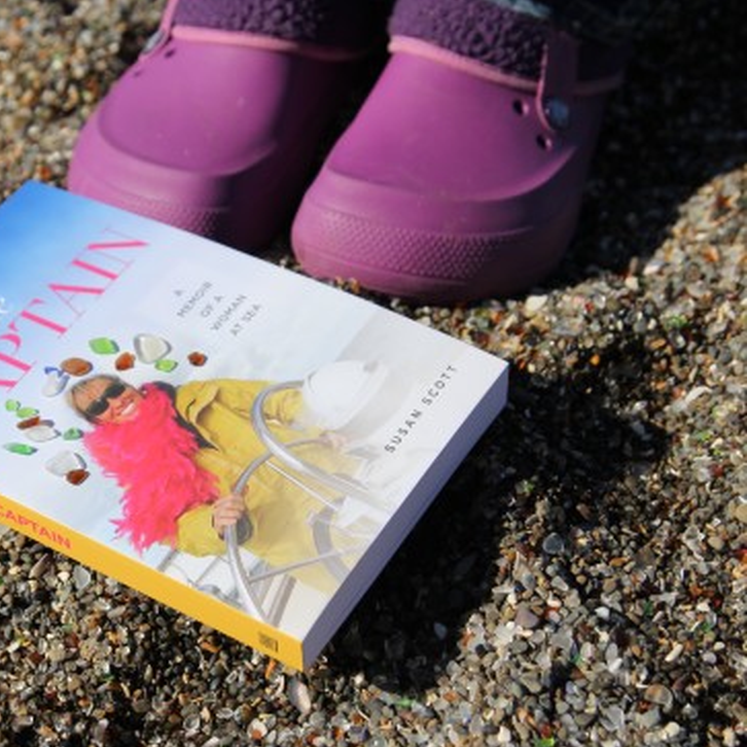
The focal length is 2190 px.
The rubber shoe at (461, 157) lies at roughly 76 centimeters from the camera.
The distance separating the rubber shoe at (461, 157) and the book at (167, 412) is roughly 14 centimeters.
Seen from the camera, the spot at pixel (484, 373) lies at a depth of 70 centimeters.
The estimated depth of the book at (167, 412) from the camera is 71 centimeters.
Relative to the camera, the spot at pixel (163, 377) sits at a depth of 72 centimeters.
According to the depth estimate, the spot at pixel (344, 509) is 67 centimeters from the camera.
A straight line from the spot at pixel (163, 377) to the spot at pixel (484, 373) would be 10 centimeters long.
